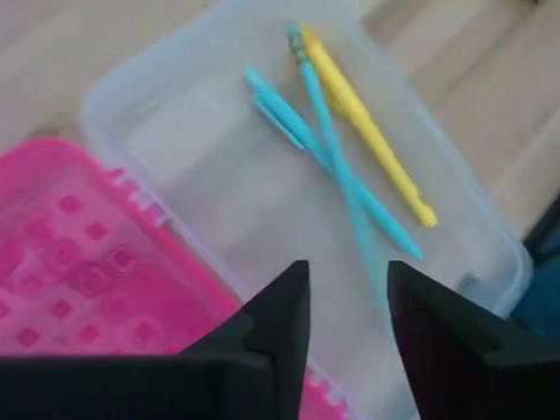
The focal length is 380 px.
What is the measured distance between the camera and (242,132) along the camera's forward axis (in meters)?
0.206

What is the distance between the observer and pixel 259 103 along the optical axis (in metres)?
0.204

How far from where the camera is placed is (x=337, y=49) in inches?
8.73

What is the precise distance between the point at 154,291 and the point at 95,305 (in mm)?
25

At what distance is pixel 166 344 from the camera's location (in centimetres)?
18.4

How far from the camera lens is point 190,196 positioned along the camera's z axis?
0.199 m

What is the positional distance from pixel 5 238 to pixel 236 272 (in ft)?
0.330

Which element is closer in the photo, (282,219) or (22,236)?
(22,236)

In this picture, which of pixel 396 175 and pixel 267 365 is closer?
pixel 267 365

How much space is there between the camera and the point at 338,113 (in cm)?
21.9

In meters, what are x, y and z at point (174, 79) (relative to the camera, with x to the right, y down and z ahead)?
(-0.054, -0.067, 0.201)

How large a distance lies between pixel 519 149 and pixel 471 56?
7.3cm

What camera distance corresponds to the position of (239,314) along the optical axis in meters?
0.074

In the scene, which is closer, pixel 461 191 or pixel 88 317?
pixel 88 317

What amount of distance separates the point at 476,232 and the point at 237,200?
0.158m

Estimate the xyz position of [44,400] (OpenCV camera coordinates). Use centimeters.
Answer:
(-2.3, 1.9, 3.9)

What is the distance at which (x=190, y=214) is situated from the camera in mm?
198
